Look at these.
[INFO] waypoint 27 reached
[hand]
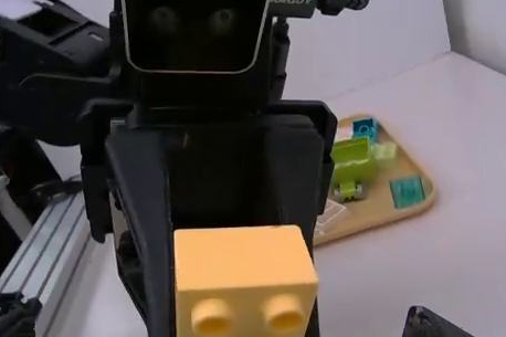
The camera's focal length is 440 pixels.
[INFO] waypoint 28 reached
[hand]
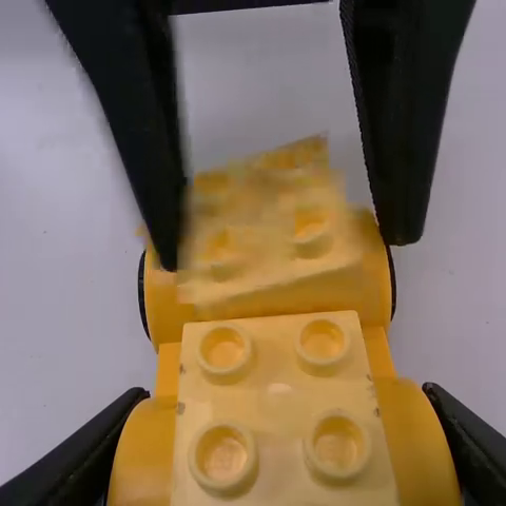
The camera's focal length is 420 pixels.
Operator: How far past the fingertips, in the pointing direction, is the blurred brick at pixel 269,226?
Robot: 0.6 centimetres
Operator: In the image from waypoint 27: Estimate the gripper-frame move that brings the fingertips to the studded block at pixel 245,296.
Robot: right: 0.6 centimetres, up: 0.7 centimetres, forward: 0.4 centimetres
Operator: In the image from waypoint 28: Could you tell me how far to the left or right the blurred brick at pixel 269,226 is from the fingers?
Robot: left: 0.3 centimetres
